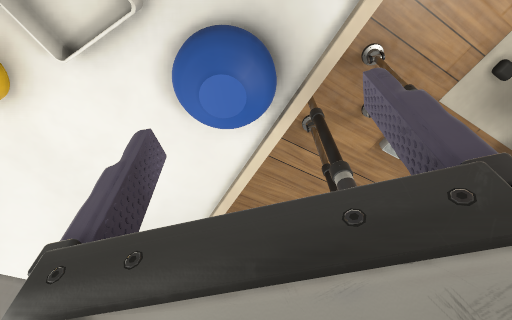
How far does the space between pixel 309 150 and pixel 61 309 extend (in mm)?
1619

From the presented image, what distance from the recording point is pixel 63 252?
7.5cm

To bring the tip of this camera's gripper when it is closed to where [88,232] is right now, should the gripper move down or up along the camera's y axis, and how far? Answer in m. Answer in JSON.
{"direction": "down", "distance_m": 0.048}

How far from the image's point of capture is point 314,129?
4.718 ft

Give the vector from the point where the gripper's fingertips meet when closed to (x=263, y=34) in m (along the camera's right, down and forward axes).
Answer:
(0.010, -0.142, 0.224)

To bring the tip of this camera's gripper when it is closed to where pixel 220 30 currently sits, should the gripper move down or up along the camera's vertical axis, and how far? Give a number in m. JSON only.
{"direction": "up", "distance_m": 0.136}

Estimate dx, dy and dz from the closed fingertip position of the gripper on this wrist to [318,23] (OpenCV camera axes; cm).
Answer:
(8.1, -15.4, 21.8)

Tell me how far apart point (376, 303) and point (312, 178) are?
5.786 feet

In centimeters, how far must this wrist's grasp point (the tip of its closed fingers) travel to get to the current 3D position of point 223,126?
26.0

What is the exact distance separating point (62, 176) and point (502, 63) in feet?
5.741

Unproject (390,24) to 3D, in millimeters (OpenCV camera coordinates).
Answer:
(581, -585, 1234)

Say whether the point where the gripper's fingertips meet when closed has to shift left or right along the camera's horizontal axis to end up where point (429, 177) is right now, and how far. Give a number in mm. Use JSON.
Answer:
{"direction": "right", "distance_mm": 37}

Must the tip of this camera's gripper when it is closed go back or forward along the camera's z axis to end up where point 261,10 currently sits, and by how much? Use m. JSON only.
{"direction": "forward", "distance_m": 0.207}

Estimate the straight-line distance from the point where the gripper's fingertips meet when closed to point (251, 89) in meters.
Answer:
0.223

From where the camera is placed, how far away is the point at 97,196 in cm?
11.4

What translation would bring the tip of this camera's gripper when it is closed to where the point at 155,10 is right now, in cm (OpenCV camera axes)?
(-12.5, -16.3, 20.4)

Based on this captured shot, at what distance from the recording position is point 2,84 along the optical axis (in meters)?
0.393

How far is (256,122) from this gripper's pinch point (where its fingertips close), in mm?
308

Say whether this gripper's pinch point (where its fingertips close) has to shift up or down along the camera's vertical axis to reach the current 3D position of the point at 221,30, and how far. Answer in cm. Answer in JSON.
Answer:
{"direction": "up", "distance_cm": 13.6}

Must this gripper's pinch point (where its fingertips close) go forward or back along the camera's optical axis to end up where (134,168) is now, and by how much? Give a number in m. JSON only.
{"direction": "back", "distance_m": 0.022}
